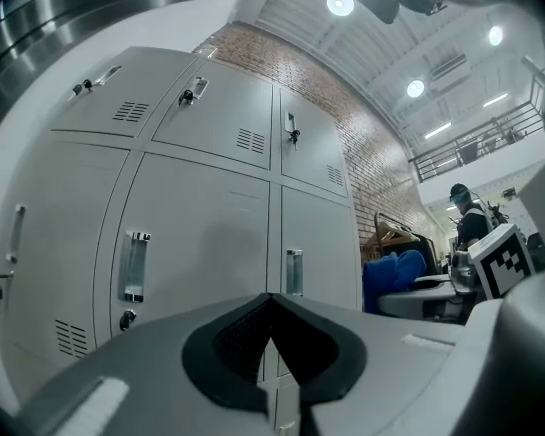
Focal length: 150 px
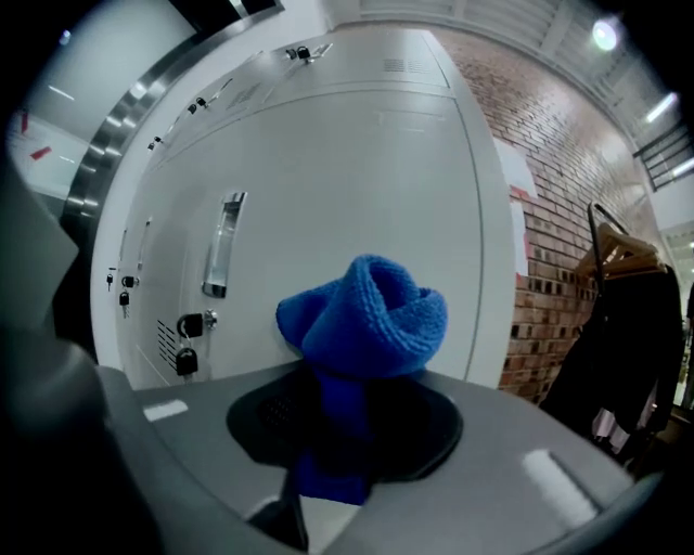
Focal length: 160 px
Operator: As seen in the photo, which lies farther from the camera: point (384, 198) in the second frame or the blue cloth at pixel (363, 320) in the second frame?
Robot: point (384, 198) in the second frame
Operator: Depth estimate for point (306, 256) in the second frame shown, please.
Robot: about 0.117 m
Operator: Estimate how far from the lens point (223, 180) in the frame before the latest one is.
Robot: about 0.282 m
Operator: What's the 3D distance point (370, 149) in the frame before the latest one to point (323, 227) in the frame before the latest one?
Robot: about 3.171 m
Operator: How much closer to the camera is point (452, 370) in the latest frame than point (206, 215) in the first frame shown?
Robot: 0.159 m
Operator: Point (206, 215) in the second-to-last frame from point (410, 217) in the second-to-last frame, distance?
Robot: about 4.254 m
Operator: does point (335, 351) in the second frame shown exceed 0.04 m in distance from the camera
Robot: yes
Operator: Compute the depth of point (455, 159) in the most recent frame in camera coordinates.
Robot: about 0.103 m
